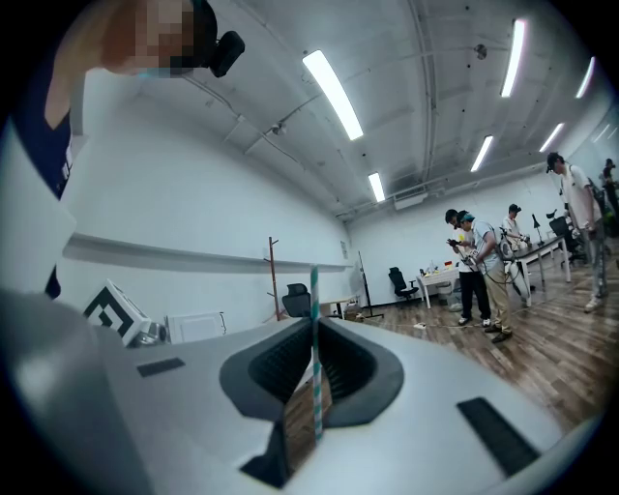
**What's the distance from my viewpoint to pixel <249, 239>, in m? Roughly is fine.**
1.59 m

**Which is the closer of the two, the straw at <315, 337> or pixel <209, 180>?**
the straw at <315, 337>

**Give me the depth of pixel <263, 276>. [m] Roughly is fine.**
1.80 m

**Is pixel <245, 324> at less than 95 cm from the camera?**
nope

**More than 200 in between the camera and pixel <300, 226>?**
nope

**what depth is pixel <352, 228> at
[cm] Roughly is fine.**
506 cm

